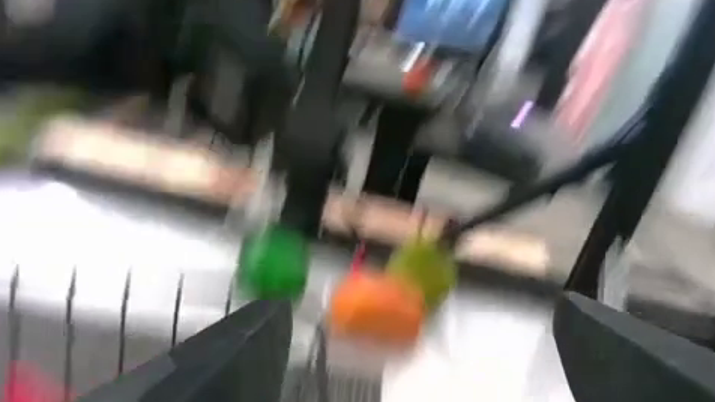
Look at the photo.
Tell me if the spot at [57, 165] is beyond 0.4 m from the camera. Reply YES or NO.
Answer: YES
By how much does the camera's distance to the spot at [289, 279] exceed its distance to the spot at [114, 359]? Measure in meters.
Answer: 0.076 m
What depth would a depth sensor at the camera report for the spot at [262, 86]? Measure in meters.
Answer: 0.161 m
